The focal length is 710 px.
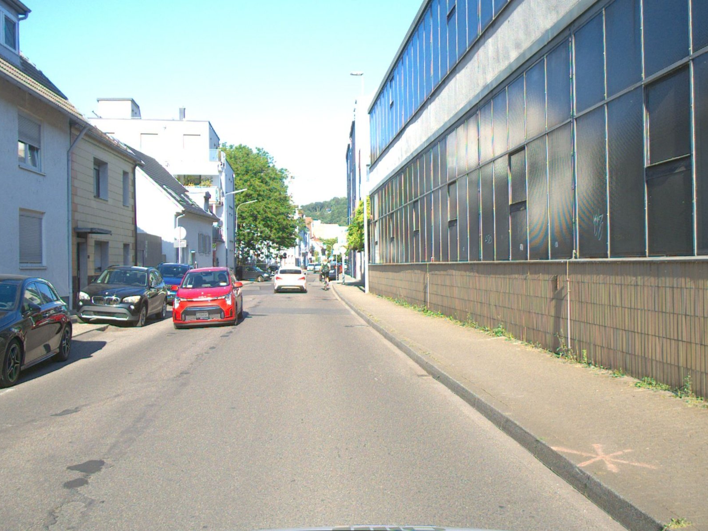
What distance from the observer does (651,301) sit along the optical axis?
7972mm

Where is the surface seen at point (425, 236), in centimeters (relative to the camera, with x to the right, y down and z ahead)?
(213, -81, 2113)

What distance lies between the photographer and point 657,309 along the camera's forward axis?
7.85 meters

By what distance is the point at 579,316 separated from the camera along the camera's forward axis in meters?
9.92

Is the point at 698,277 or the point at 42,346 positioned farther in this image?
the point at 42,346

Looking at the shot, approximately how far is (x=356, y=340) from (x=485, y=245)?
3295 mm

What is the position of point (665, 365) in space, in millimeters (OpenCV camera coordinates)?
(3347, 1028, 7701)

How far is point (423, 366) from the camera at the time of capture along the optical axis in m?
11.1

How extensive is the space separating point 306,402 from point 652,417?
11.7 ft

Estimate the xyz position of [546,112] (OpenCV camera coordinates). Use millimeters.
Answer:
(3026, -2290, 11239)

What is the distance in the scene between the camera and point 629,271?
8.45 metres

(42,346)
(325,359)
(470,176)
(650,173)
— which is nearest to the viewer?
(650,173)

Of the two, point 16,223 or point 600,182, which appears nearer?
point 600,182

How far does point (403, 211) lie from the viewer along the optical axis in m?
25.1

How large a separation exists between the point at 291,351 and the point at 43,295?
4.23m

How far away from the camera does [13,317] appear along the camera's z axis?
9.89 meters

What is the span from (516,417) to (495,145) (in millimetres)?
8393

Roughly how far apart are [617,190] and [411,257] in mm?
14977

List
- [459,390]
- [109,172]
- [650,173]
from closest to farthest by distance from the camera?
[650,173], [459,390], [109,172]

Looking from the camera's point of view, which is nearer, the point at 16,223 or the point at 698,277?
the point at 698,277

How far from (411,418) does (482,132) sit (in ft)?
30.3

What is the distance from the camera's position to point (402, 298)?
24.9m

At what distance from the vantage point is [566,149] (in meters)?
10.5
